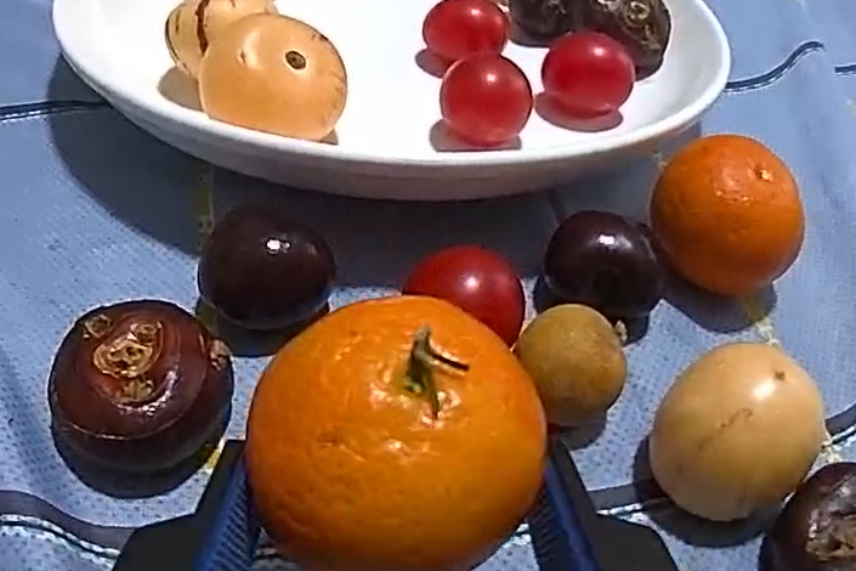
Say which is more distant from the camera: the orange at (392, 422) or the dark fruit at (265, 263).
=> the dark fruit
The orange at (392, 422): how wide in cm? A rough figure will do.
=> roughly 4 cm
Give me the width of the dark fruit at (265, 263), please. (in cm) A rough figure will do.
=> roughly 3 cm
